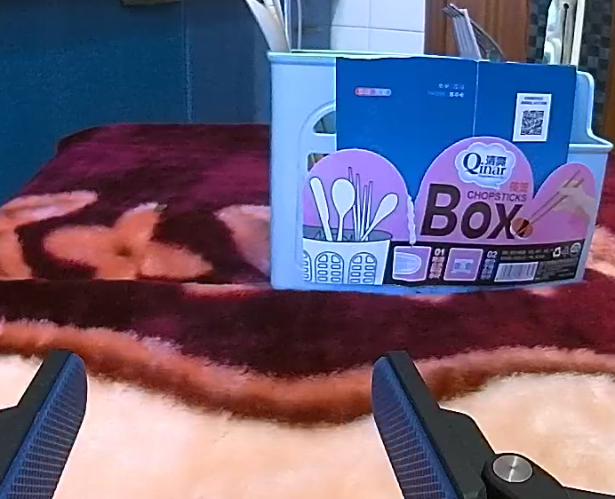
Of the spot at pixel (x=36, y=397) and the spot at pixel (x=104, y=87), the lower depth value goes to the spot at pixel (x=36, y=397).
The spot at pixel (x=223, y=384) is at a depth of 203 mm.
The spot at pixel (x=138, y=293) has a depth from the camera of 259 mm.
